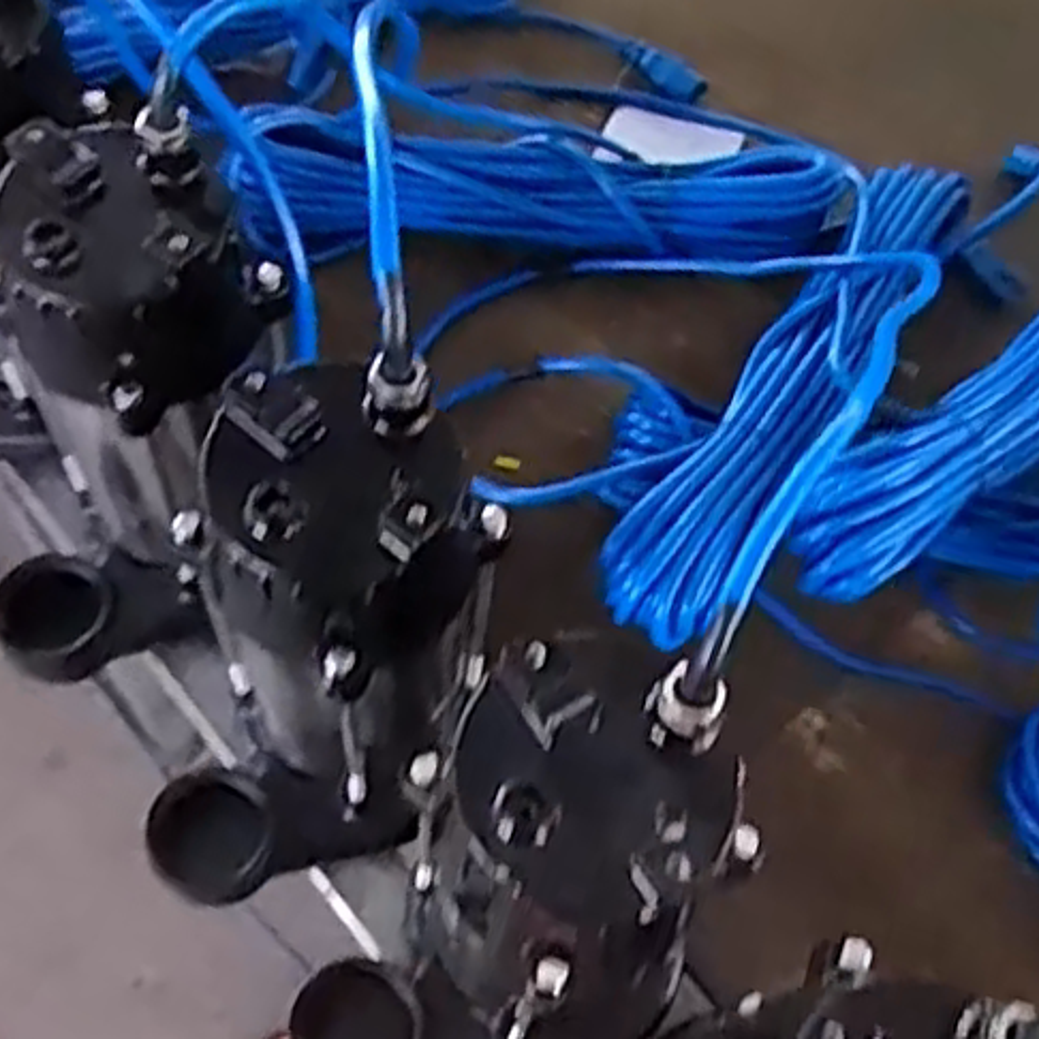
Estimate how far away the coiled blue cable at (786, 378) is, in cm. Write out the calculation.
Opposite edges: (963, 179), (632, 625)
Physical size ≈ 28.0 cm
Size in pixels = √((963 − 632)² + (625 − 179)²) = 555 px
Focal length ≈ 1270 px
Distance = focal length × physical size / size in pixels = 1270 × 28.0 / 555 = 64.1 cm
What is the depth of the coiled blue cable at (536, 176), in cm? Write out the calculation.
Opposite edges: (230, 180), (825, 223)
Physical size ≈ 34.2 cm
Size in pixels = √((825 − 230)² + (223 − 180)²) = 597 px
Distance = focal length × physical size / size in pixels = 1270 × 34.2 / 597 = 72.8 cm
